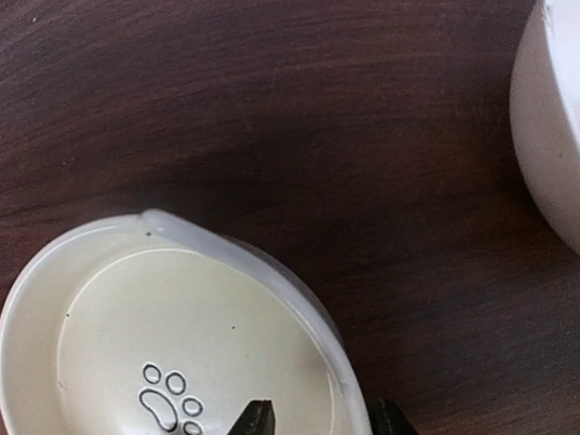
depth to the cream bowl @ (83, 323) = 0.115 metres.
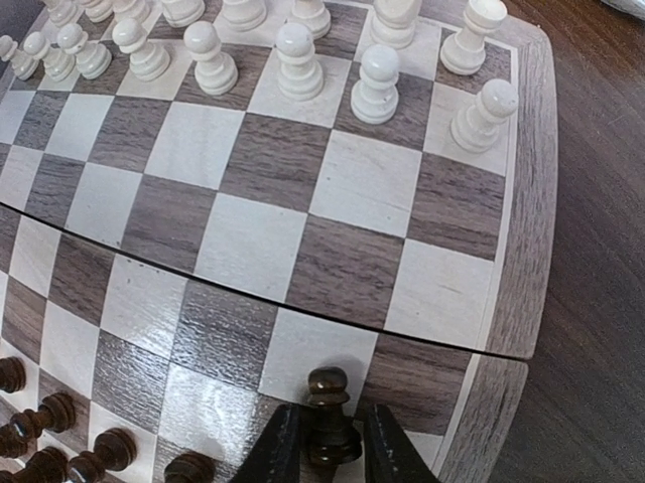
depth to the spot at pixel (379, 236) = 0.103 metres.
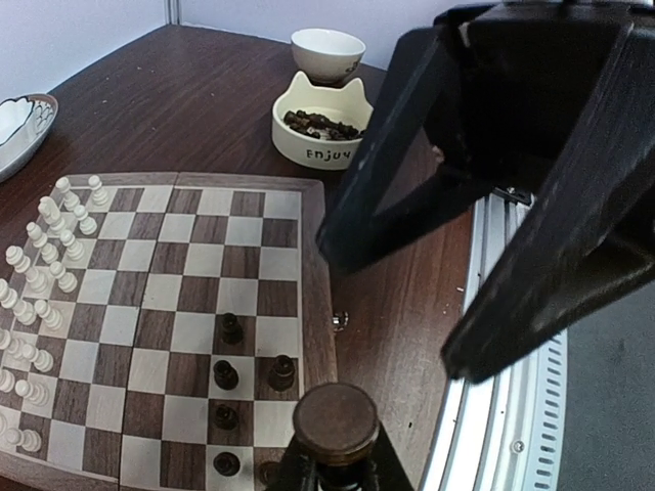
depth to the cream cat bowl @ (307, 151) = 0.355 metres.
